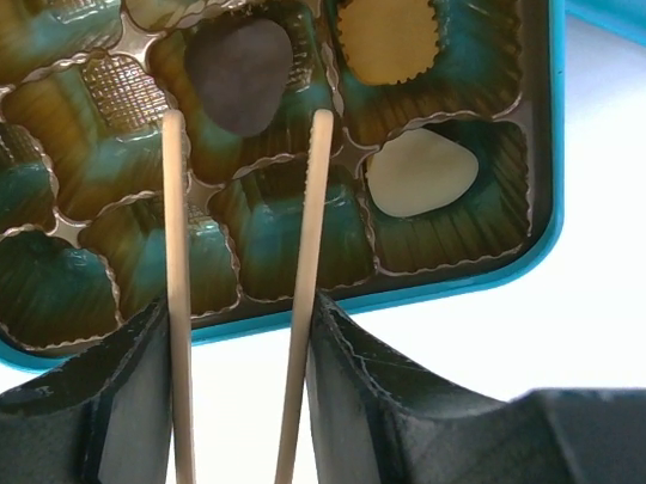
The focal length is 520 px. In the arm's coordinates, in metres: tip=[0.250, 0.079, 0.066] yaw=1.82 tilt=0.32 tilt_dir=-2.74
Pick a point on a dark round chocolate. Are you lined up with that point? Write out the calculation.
Dark round chocolate: pixel (239, 56)
Spot straight below the gripper: (244, 259)
Offset right in the picture ≈ -0.002 m
Offset up in the picture ≈ 0.061 m
Picture right, in the arm's axes = (cos(yaw), sin(yaw)) = (cos(1.82), sin(1.82)) = (-0.247, 0.969)
Picture up, in the arm's axes = (-sin(yaw), cos(yaw)) = (-0.969, -0.247)
Move = offset right × picture right + offset up × picture up = -0.002 × (-0.247, 0.969) + 0.061 × (-0.969, -0.247) = (-0.059, -0.017) m
New position = tip + move = (0.250, 0.079) + (-0.059, -0.017) = (0.191, 0.062) m
Length of the move = √((-0.059)² + (-0.017)²) = 0.061 m
Lined up (within 0.02 m)? 0.061 ≥ 0.02, so no
